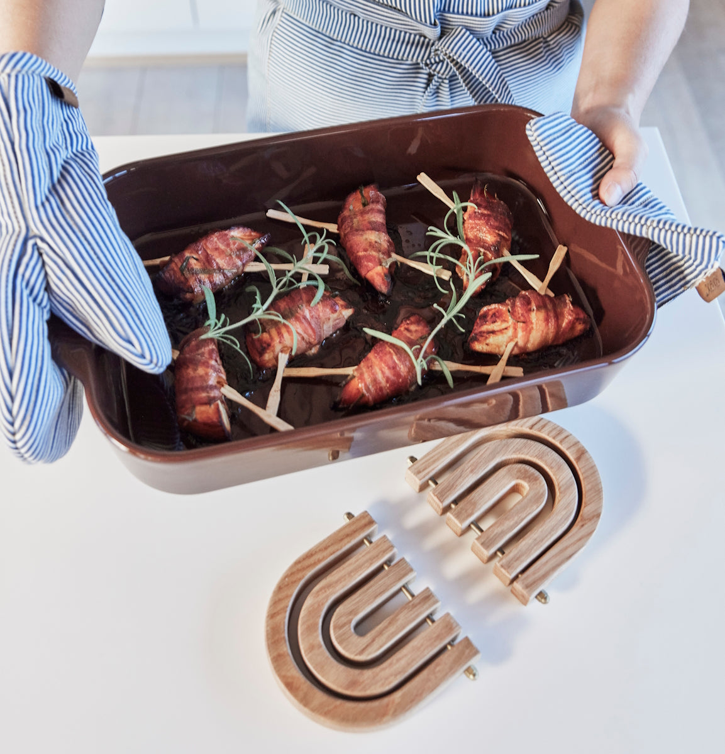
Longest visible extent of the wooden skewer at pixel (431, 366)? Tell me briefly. Best guess, 149 mm.
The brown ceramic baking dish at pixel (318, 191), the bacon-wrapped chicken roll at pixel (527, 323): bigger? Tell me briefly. That would be the brown ceramic baking dish.
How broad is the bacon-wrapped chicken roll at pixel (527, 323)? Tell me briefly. My estimate is 38 mm.
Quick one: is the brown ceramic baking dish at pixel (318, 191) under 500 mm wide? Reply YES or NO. YES
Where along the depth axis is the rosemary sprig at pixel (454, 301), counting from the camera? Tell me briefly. The rosemary sprig at pixel (454, 301) sits about 709 mm away.
